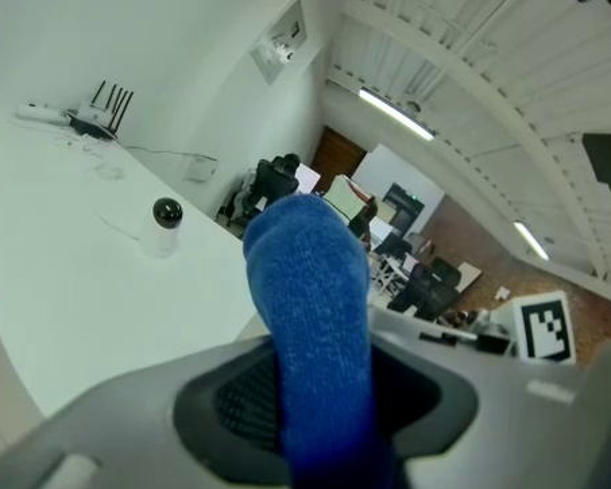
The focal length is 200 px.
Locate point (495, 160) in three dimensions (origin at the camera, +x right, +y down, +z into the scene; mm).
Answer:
(2736, -1193, 2117)

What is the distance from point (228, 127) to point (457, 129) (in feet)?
9.667

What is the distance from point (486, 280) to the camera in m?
4.034

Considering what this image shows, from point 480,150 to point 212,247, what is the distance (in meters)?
3.549

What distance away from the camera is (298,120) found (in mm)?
2963

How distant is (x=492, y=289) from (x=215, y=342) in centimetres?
583.7

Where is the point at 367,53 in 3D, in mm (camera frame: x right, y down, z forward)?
(776, -2440, 1924)

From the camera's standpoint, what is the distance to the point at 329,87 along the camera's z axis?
3088mm

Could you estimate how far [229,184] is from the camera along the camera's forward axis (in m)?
2.011

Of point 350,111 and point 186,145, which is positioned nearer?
point 186,145

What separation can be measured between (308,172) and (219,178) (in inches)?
49.52

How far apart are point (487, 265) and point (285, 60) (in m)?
5.981

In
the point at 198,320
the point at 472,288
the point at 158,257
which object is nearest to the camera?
the point at 198,320

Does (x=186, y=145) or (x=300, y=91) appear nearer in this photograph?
(x=186, y=145)

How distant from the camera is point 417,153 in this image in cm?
319.1

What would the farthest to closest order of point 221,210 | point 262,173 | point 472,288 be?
point 472,288 > point 221,210 > point 262,173

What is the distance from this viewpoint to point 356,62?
223.0cm

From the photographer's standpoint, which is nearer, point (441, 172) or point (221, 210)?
point (221, 210)

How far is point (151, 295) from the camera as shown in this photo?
283mm

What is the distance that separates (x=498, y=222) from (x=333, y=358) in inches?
198.21

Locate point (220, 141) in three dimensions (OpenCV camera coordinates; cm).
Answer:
(-67.4, -80.5, 142.8)

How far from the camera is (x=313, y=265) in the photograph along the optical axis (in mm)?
87

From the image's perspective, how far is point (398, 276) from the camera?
2308 millimetres
